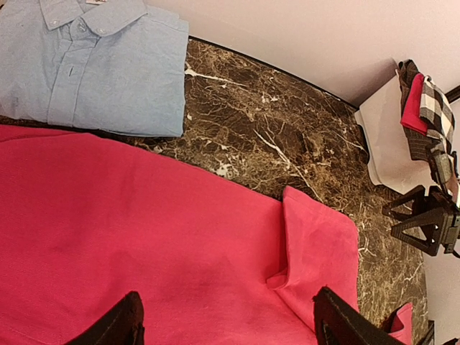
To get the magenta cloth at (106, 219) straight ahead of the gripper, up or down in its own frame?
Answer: Down
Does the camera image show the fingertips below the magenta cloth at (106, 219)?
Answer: Yes
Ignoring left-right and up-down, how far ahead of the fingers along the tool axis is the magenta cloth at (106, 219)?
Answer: 11.4 centimetres
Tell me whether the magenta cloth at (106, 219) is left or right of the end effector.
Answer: Left
